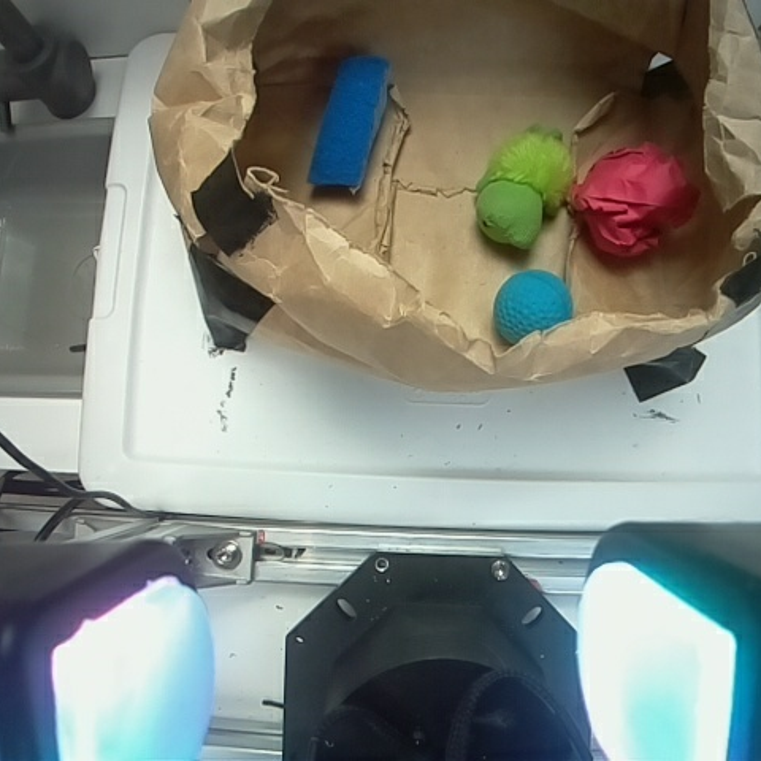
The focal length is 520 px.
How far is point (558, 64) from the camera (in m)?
0.302
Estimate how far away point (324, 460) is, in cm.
29.0
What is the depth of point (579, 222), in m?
0.288
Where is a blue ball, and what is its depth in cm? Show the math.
Location: (531, 302)
Edge pixels: (495, 316), (567, 287)
Apparent size = √((567 - 495)² + (316 - 287)²) = 78 px
Physical size ≈ 3.8 cm
Distance from the camera = focal length × physical size / apparent size = 520 × 3.8 / 78 = 25.3 cm
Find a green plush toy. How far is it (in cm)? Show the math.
Location: (523, 183)
Edge pixels: (489, 166), (561, 203)
Apparent size = √((561 - 489)² + (203 - 166)²) = 81 px
Physical size ≈ 4.5 cm
Distance from the camera = focal length × physical size / apparent size = 520 × 4.5 / 81 = 28.9 cm
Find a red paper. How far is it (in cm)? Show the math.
Location: (633, 197)
Edge pixels: (600, 158), (661, 235)
Apparent size = √((661 - 600)² + (235 - 158)²) = 98 px
Physical size ≈ 5.2 cm
Distance from the camera = focal length × physical size / apparent size = 520 × 5.2 / 98 = 27.6 cm
